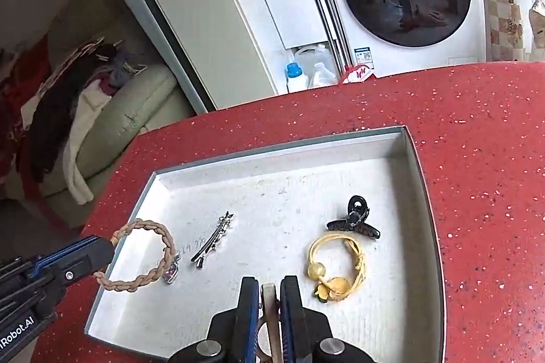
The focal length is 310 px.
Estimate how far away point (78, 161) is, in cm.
96.7
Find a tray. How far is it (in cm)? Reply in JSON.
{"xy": [417, 177], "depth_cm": 22.8}
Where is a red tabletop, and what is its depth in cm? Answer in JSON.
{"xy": [528, 217], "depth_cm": 19.1}
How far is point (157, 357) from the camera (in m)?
0.220
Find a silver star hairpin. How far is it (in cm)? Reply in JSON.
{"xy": [213, 240], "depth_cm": 29.1}
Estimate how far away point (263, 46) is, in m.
0.979
